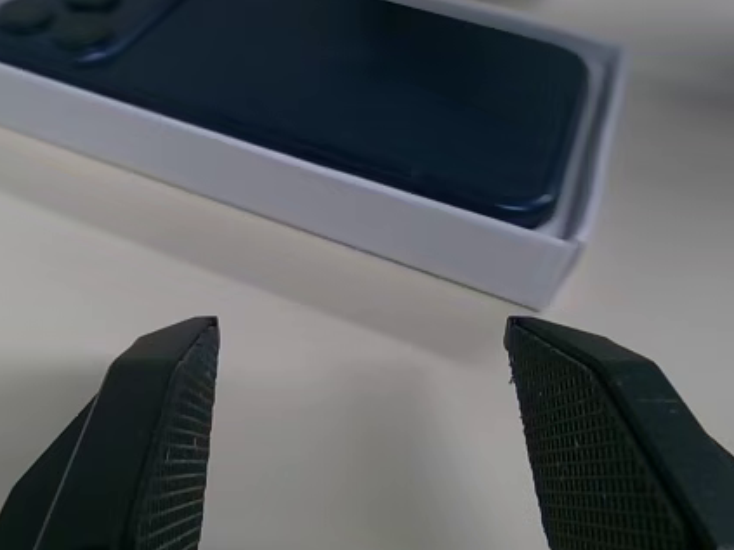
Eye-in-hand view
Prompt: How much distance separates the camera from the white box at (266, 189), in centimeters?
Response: 15.0

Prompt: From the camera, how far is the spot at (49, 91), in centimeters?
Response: 15.0

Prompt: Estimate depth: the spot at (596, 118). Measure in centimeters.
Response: 18.5

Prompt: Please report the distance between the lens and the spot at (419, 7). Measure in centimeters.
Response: 20.2

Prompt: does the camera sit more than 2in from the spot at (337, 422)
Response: Yes

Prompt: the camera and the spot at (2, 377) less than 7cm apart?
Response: No

